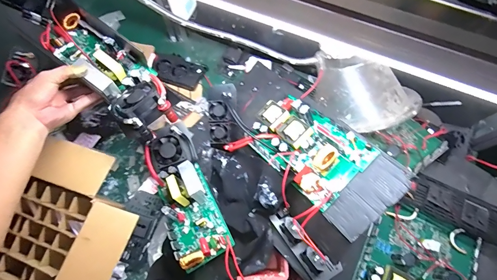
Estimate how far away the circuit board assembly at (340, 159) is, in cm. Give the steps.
Edge pixels: (268, 100), (384, 211)
Real span ≈ 26.3 cm
Span in the image = √((384 − 268)² + (211 − 100)²) = 161 px
Focal length ≈ 290 px
Distance from the camera = focal length × real span ÷ span in the image = 290 × 26.3 ÷ 161 = 47.4 cm
